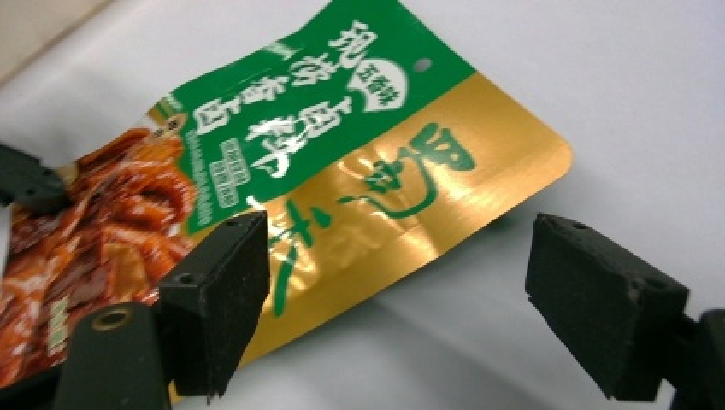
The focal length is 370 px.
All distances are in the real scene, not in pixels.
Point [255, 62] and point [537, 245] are 17.6 cm apart.
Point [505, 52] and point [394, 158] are 8.2 cm apart.
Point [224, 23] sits 25.5 cm from the camera.
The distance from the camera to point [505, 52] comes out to 18.1 cm.
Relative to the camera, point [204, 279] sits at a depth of 6.6 cm.
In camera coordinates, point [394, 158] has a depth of 15.9 cm.
